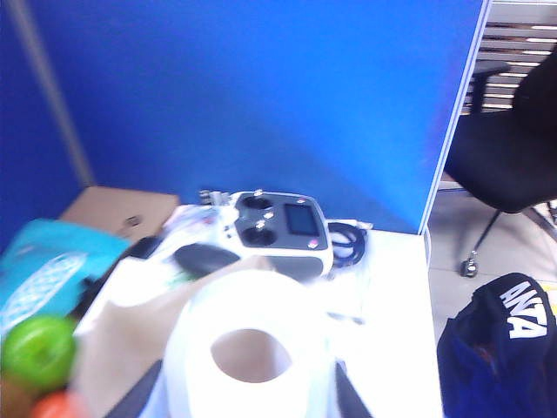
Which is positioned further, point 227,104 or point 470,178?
point 470,178

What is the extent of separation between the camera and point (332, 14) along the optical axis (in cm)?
47.1

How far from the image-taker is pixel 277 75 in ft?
1.739

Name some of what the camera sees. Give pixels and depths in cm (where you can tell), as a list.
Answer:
- green ball [39, 349]: 39.4 cm
- transparent tape [262, 297]
- remote controller [278, 226]: 54.3 cm

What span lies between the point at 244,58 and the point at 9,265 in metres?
0.412

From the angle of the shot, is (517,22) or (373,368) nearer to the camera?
(373,368)

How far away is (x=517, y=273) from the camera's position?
1.014 metres

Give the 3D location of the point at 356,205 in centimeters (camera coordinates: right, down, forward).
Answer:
(11.4, -0.7, 63.7)

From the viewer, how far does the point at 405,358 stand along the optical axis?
0.484 meters

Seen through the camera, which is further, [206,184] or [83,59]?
[206,184]

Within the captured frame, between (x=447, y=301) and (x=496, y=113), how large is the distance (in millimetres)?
728

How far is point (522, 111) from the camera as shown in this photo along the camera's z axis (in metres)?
1.399

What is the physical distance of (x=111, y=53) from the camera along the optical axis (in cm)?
55.8

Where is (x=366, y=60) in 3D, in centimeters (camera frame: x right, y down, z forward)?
(10.1, -18.7, 49.6)

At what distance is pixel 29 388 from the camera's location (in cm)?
37.4

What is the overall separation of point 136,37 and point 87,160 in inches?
10.08

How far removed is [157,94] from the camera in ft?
1.916

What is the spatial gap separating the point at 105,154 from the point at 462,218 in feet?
4.993
